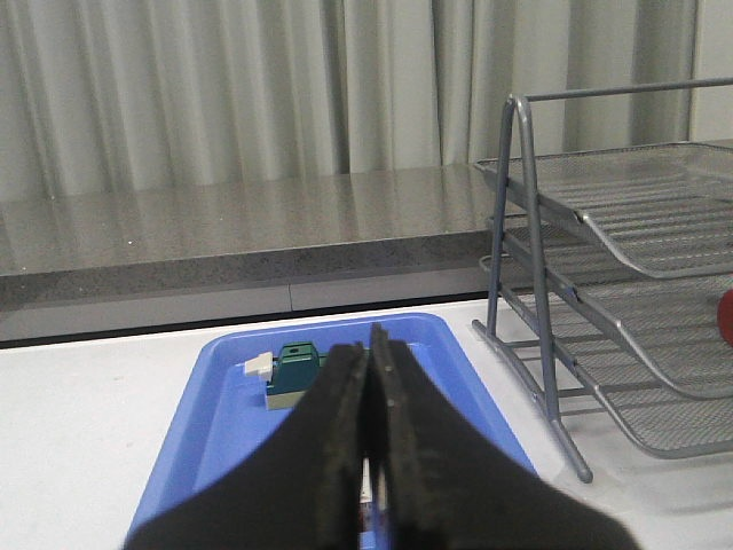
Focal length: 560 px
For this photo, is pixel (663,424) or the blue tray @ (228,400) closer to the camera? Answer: It looks like pixel (663,424) is nearer.
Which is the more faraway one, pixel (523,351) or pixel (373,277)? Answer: Pixel (373,277) is the farther one.
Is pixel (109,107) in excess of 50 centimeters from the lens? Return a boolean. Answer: True
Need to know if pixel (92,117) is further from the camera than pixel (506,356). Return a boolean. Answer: True
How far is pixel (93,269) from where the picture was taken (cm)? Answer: Approximately 69 centimeters.
